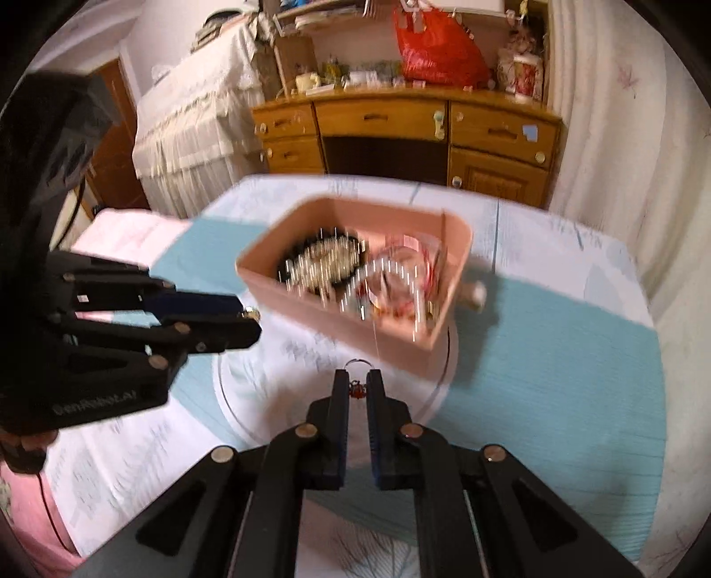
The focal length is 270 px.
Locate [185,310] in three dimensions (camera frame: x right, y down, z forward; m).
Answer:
(-0.093, 0.002, 0.127)

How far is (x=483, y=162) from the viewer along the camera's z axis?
703 mm

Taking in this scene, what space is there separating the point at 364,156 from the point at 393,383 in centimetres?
113.0

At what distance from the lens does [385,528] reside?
12.1cm

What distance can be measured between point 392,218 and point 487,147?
68.0 centimetres

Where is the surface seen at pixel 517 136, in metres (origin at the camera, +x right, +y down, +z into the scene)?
(0.469, -0.497, 0.577)

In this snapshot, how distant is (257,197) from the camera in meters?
0.39

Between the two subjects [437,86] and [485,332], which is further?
[437,86]

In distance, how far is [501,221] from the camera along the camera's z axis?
0.28 m

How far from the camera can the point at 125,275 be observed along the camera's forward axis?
0.366 feet

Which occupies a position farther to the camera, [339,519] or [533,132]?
[533,132]

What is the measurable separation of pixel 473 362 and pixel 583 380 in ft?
0.33

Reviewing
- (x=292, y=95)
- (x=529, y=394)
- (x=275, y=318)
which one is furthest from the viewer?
(x=292, y=95)

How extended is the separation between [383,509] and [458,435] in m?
0.07

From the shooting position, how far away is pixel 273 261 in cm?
25.7

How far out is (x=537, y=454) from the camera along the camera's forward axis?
0.13 meters

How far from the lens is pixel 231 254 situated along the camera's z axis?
305 mm
